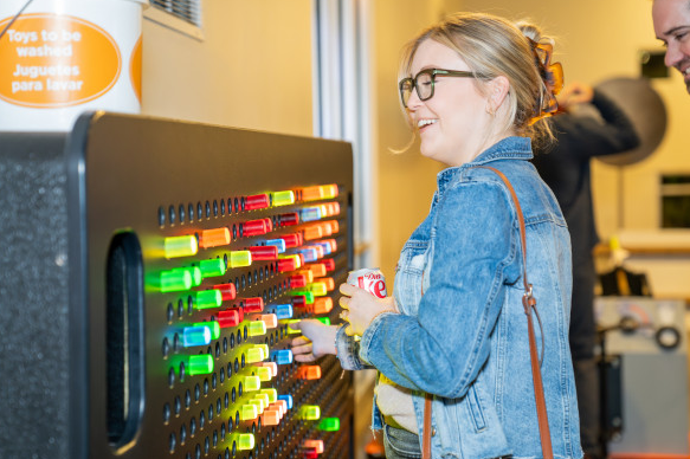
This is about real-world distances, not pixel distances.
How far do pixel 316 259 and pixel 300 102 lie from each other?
3.80ft

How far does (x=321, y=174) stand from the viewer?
1.76 m

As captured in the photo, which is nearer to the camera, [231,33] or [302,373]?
[302,373]

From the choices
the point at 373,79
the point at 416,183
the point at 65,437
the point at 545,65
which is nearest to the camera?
the point at 65,437

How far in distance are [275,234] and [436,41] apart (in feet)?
1.48

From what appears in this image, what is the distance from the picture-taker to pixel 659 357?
4.38m

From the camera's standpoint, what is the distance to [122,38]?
1008 mm

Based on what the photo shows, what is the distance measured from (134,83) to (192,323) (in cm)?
30

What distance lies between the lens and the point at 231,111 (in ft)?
6.59

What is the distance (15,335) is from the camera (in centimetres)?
81

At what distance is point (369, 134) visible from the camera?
473cm

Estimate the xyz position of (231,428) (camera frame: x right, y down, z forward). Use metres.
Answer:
(-0.16, 0.28, 1.20)

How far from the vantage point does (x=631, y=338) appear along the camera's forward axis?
4451mm

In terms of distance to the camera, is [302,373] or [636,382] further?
[636,382]

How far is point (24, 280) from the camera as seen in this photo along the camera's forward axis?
0.81m

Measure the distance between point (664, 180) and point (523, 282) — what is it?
957cm

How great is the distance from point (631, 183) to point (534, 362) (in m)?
9.40

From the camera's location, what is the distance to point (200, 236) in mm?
1080

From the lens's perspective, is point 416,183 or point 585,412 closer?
point 585,412

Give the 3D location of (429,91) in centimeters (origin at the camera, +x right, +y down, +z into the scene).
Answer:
(15, -24, 152)

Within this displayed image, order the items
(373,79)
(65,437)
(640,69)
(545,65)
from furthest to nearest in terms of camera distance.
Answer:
(640,69), (373,79), (545,65), (65,437)

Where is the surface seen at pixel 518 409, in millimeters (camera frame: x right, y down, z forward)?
(281, 291, 1395)

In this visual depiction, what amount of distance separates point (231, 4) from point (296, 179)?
2.16 ft
